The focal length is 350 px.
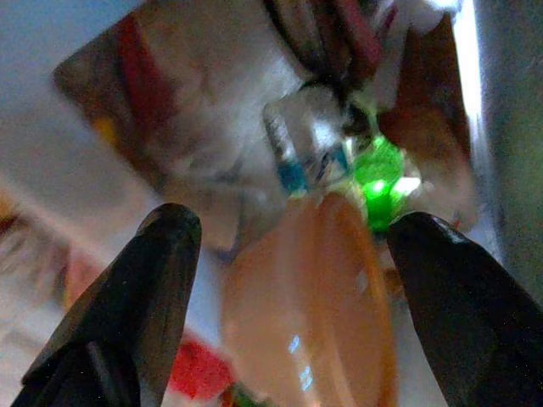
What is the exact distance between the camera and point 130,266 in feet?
0.225

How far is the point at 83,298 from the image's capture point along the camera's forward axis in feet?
0.211

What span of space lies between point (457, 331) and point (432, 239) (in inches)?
0.85

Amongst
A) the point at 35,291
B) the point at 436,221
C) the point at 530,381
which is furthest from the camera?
the point at 35,291

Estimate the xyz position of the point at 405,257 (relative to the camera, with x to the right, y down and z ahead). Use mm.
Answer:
(35, 15, 93)

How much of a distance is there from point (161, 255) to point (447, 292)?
61mm

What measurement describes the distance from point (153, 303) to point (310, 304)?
0.083 meters

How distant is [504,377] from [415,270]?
33 millimetres

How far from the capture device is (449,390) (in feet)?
0.245

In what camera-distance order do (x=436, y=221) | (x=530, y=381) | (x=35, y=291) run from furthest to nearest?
1. (x=35, y=291)
2. (x=436, y=221)
3. (x=530, y=381)

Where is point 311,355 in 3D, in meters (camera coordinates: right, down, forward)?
(0.014, 0.061, 0.134)

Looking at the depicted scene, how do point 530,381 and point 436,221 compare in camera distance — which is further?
point 436,221

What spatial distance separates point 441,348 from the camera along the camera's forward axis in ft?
0.252

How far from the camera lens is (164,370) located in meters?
0.071

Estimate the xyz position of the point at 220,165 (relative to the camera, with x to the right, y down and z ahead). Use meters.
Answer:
(-0.044, -0.028, 0.280)

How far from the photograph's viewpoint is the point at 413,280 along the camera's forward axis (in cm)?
9.1

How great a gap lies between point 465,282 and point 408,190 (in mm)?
365

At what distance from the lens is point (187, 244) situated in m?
0.086

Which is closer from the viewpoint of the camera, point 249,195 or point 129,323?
point 129,323

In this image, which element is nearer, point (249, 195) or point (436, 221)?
point (436, 221)

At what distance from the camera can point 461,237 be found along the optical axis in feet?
0.259

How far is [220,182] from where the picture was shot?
0.916 ft

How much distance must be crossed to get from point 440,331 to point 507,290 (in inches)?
0.73
